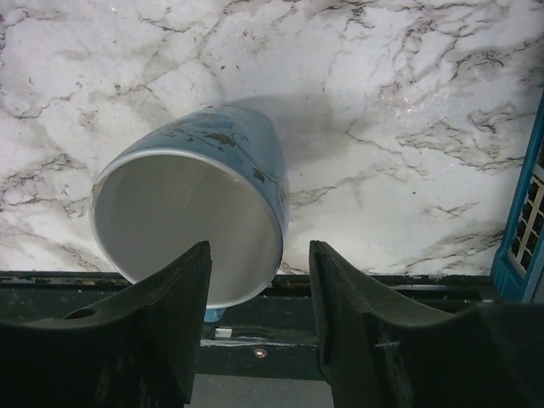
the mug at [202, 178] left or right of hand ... Left.
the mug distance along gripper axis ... 0.07 m.
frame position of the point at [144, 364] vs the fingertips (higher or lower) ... Lower.
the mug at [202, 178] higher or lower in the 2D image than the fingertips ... Higher.
